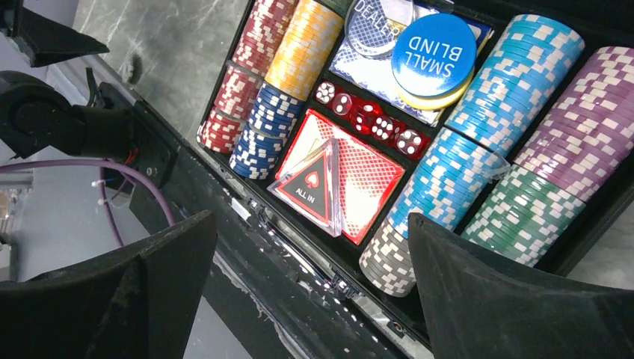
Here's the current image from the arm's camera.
Do you know how wide the poker chip at (x=537, y=48) is?
=> about 38 millimetres
Could you tell me how far apart the red-backed card deck at (x=371, y=173) and the poker chip at (x=537, y=48) really are?
=> about 118 millimetres
